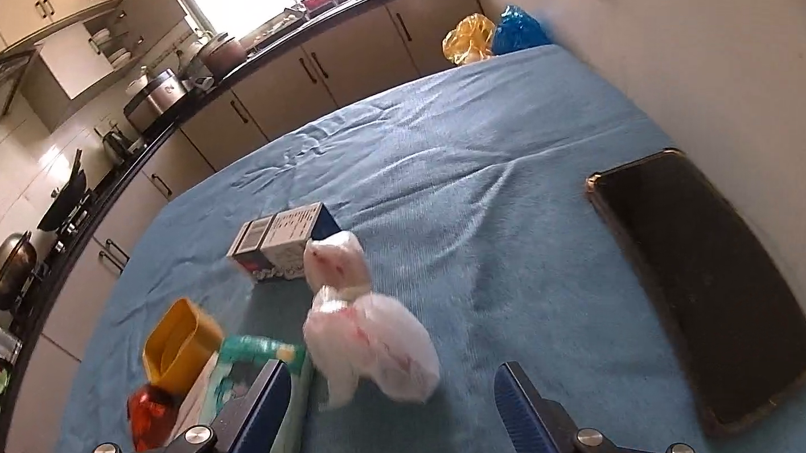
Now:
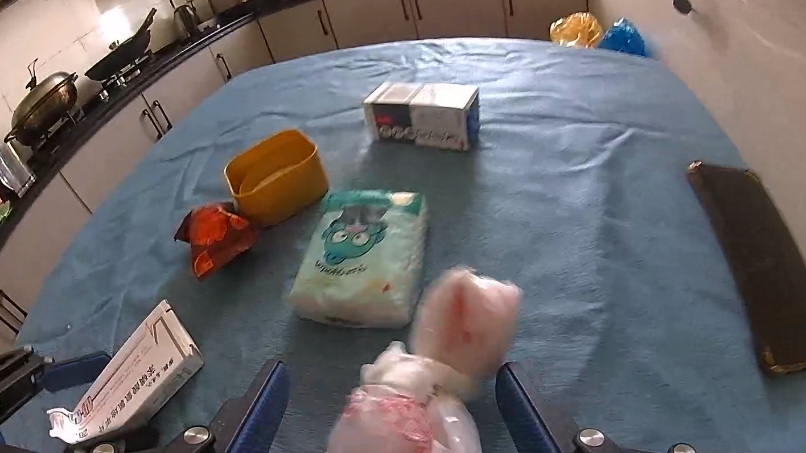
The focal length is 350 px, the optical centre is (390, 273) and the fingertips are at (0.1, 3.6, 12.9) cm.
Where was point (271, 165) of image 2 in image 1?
[178, 337]
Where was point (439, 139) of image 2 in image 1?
[301, 271]
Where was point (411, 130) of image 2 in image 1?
[276, 269]
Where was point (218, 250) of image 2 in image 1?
[149, 439]
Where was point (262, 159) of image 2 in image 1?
[171, 331]
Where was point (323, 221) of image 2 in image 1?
[216, 376]
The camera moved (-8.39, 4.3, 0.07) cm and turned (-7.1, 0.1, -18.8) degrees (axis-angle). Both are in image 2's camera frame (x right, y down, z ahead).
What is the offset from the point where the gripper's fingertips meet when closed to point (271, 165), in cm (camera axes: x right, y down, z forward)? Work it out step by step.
Match in image 1: (178, 337)
Lens distortion: too large to triangulate
Estimated depth ≈ 24.7 cm
Right of the camera ≈ -9.0 cm
Down from the camera ≈ -8.2 cm
Offset = (right, down, depth) - fingertips = (-9.0, -8.2, 24.7) - (0.1, 3.6, 12.9) = (-9.1, -11.8, 11.8) cm
Would the fingertips close on that exact spot? no
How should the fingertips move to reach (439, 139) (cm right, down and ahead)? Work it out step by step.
Match in image 1: (301, 271)
Lens distortion: small
Corrected for the turn = (301, 271) rotated by (7.1, -0.1, 18.8) degrees = (312, 199)
Parallax in x = 312 - 439 = -127 px
Pixels from centre = 312 - 390 = -78 px
Depth = (focal length · move right - pixels from centre · move ahead) / parallax = (350 · (-8.39) - (-78) · 0.07) / (-127) = (-2936.5 - (-5.46)) / (-127) = -2931.04 / (-127) = 23.1 cm
Right of the camera ≈ 3.4 cm
Down from the camera ≈ -9.4 cm
Offset = (right, down, depth) - fingertips = (3.4, -9.4, 23.1) - (0.1, 3.6, 12.9) = (3.3, -13.0, 10.2) cm
Would the fingertips close on that exact spot? no
